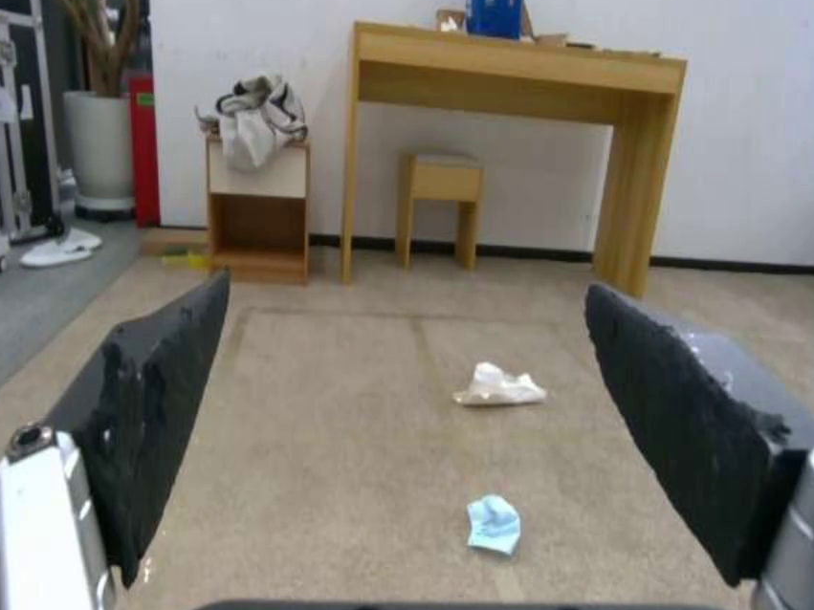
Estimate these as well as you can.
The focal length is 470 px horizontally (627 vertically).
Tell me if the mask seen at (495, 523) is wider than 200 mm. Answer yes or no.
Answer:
No
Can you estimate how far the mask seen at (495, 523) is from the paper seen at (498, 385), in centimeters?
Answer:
40.7 cm
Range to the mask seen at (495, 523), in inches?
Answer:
35.7 in
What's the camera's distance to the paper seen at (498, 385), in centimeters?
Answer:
126.8 cm
